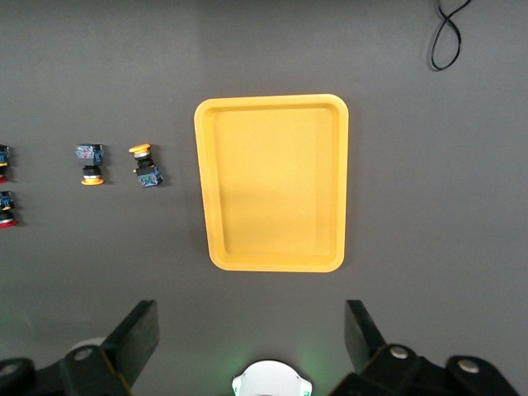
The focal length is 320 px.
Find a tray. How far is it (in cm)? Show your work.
Location: (272, 152)
Edge pixels: (271, 96), (271, 271)
Size in pixels = 271 - 96 = 175 px
True size ≈ 33.3 cm
Distance from the camera = focal length · true size / size in pixels = 320 · 33.3 / 175 = 60.9 cm
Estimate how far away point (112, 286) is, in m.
0.729
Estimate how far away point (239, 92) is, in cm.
56.4
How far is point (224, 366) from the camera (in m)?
0.763
